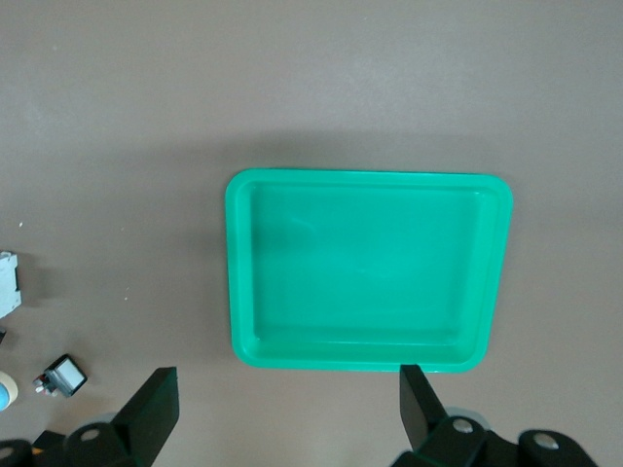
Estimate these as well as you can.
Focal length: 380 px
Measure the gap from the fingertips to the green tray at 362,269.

331 millimeters.

